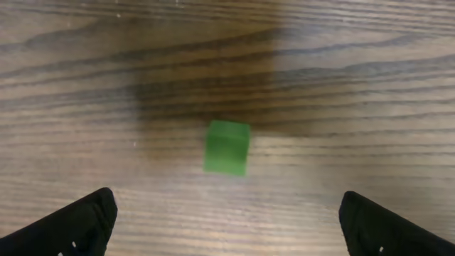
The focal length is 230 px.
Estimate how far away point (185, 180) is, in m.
0.173
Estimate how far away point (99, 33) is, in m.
0.143
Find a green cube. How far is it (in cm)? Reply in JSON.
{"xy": [227, 148], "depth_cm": 13.9}
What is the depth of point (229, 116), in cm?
15.5
